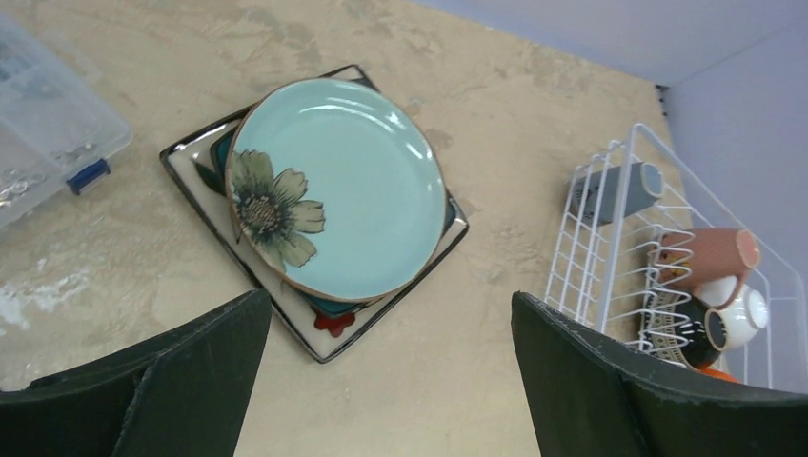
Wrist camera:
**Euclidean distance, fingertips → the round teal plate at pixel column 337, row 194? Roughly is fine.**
23 cm

